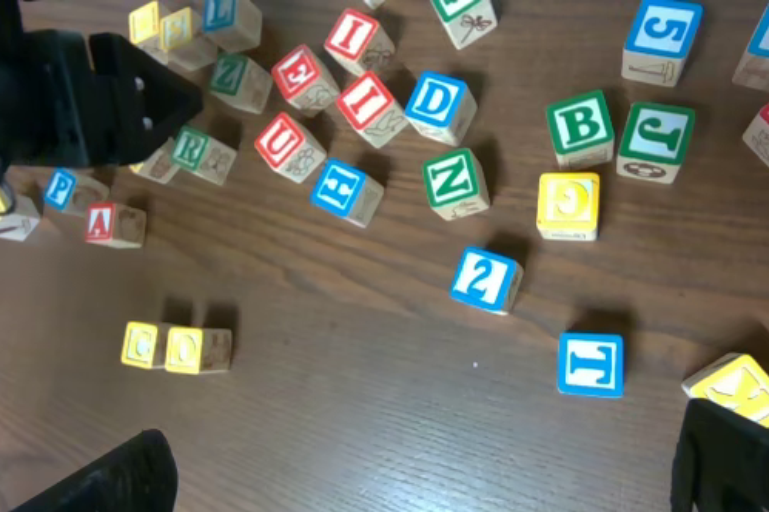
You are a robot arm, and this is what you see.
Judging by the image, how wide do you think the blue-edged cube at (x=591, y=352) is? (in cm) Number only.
3.0

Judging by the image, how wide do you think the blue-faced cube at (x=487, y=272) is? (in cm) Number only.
3.4

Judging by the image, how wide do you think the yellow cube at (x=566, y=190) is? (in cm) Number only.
3.0

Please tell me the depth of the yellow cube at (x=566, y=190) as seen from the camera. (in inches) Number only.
10.3

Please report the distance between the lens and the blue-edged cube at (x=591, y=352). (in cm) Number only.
24.6

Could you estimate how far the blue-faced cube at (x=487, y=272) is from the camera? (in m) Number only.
0.270

